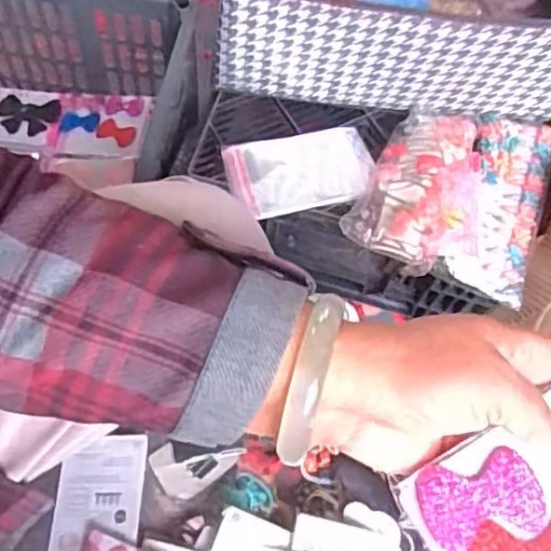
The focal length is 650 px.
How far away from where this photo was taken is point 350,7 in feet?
1.941

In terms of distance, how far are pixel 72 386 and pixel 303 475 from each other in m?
0.526

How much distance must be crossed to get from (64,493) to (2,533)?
341 mm

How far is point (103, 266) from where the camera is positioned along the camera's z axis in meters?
0.283

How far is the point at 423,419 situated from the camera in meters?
0.283

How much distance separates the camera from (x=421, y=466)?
1.007ft

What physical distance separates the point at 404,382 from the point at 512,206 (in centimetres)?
50.0

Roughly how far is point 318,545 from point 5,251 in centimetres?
53.3

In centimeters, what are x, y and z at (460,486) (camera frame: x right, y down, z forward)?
(8.0, 8.9, 30.0)

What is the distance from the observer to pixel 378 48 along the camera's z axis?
25.47 inches

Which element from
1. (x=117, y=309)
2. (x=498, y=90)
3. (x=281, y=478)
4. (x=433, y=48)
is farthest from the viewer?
(x=281, y=478)

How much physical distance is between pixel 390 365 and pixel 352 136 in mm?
555

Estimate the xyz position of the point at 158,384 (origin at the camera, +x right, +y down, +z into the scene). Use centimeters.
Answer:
(-5.0, 4.5, 28.6)

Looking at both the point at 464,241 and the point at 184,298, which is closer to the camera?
the point at 184,298

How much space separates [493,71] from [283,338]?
52.1 cm

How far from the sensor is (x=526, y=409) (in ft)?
0.929

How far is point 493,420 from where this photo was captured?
11.23 inches

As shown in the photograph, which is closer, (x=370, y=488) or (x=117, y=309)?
(x=117, y=309)

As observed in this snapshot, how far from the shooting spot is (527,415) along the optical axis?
0.931 ft

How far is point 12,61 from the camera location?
0.859 meters

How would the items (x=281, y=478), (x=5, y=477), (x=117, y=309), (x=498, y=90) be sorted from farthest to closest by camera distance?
(x=281, y=478) > (x=498, y=90) > (x=5, y=477) > (x=117, y=309)

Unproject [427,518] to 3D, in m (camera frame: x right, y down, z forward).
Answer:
(0.064, 0.101, 0.295)

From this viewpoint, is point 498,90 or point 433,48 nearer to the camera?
point 433,48
